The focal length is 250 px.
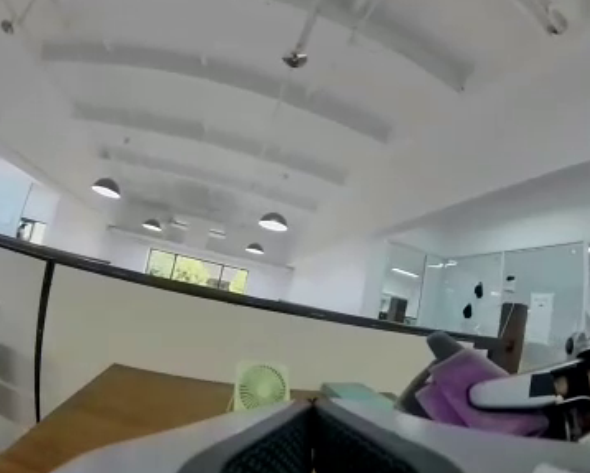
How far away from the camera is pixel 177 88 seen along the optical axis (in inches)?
129.28

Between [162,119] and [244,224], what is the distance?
9.945ft

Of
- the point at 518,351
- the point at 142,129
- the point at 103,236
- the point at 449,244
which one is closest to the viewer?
the point at 518,351

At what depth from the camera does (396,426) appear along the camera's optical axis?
0.064 m

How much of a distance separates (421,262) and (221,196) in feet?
14.976

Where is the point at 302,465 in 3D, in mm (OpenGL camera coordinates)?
(1, -92, -75)

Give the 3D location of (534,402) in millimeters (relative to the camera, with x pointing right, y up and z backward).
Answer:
(190, -124, -116)

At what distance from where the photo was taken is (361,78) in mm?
2851

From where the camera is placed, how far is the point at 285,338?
2.527 ft

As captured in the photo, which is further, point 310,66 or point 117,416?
point 310,66

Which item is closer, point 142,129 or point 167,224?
point 142,129

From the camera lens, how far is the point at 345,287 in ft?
14.599

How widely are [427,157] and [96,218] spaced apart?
674.7 centimetres

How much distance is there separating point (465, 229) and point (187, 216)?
5.956 m

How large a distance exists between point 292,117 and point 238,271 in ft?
11.827

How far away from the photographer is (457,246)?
13.687 feet

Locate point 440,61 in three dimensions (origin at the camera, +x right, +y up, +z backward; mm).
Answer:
(1559, 2032, -2311)

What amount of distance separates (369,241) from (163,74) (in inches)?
161.19

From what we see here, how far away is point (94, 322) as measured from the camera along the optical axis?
61.6 cm

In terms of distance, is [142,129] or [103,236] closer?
[142,129]

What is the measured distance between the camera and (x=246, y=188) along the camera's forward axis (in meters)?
5.395

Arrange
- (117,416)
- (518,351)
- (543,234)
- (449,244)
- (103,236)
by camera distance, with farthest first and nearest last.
(103,236) → (449,244) → (543,234) → (518,351) → (117,416)

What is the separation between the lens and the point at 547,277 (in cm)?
259.4
